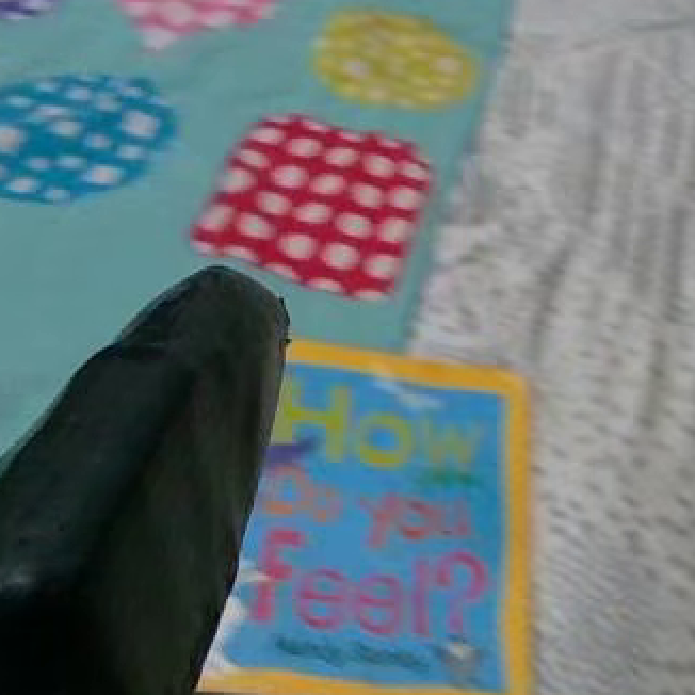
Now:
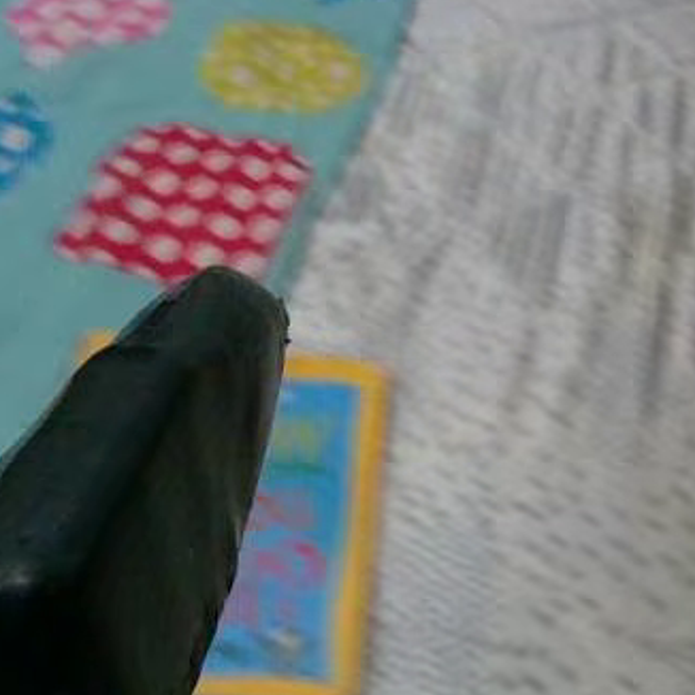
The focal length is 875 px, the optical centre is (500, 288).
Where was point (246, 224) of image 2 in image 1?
[376, 224]
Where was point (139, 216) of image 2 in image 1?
[271, 212]
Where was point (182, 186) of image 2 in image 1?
[310, 182]
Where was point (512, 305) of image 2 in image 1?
[640, 318]
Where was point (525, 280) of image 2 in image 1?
[650, 292]
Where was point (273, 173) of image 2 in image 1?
[398, 172]
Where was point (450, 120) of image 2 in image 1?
[561, 122]
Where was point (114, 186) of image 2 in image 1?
[243, 179]
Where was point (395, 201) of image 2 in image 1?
[517, 205]
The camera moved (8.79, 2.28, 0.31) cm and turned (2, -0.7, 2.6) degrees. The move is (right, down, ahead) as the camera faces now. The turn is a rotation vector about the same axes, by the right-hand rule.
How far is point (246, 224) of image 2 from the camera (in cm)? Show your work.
Same point in image 1: (376, 224)
Lens distortion: small
Corrected for the turn = (376, 224) rotated by (-2, 0.7, -2.6) degrees = (385, 260)
Shift in x = 385 − 246 = 139 px
Pixels from centre = 385 − 500 = -115 px
Depth = (focal length × move right − pixels from centre × move ahead) ÷ shift = (875 × 8.79 − (-115) × 0.31) ÷ 139 = (7691.25 − (-35.65)) ÷ 139 = 7726.9 ÷ 139 = 55.6 cm
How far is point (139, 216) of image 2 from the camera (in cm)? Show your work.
Same point in image 1: (271, 212)
Lens distortion: small
Corrected for the turn = (271, 212) rotated by (-2, 0.7, -2.6) degrees = (280, 253)
Shift in x = 280 − 139 = 141 px
Pixels from centre = 280 − 500 = -220 px
Depth = (focal length × move right − pixels from centre × move ahead) ÷ shift = (875 × 8.79 − (-220) × 0.31) ÷ 141 = (7691.25 − (-68.2)) ÷ 141 = 7759.45 ÷ 141 = 55.0 cm
